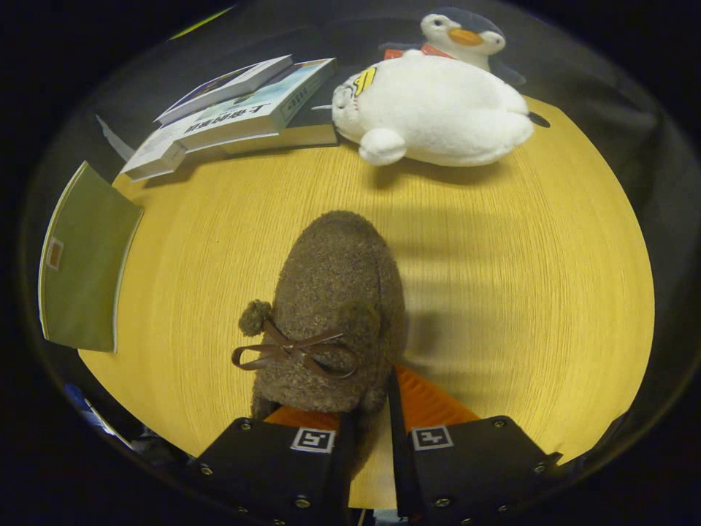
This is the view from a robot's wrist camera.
Comparing how far the spot at pixel (x=428, y=329) and the spot at pixel (x=225, y=322) are from the camera, the nearer is the spot at pixel (x=428, y=329).
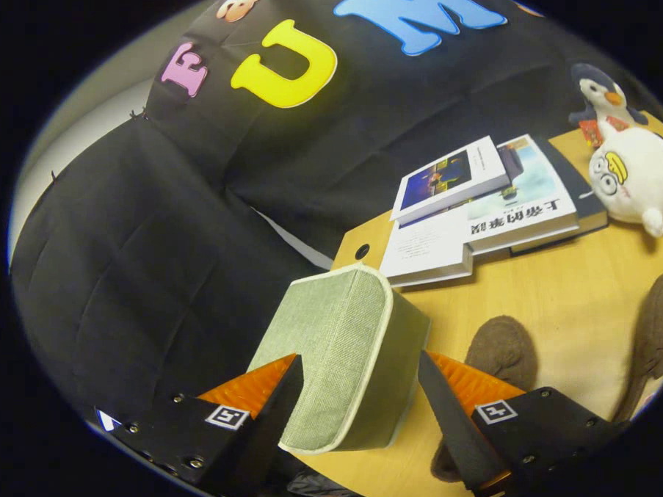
Comparing how far the spot at pixel (x=307, y=123) and the spot at pixel (x=343, y=257) are from the camera, the nearer is the spot at pixel (x=307, y=123).
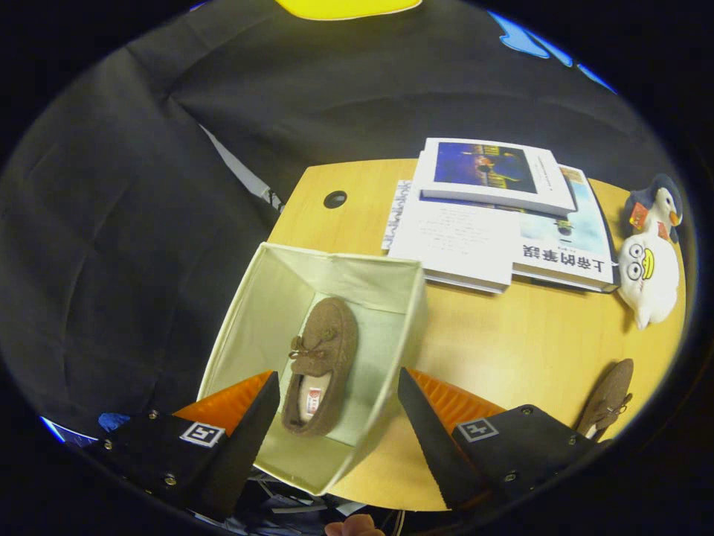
Comparing how far the spot at pixel (x=437, y=104) and the spot at pixel (x=476, y=387) are from the camera, the nearer is the spot at pixel (x=476, y=387).
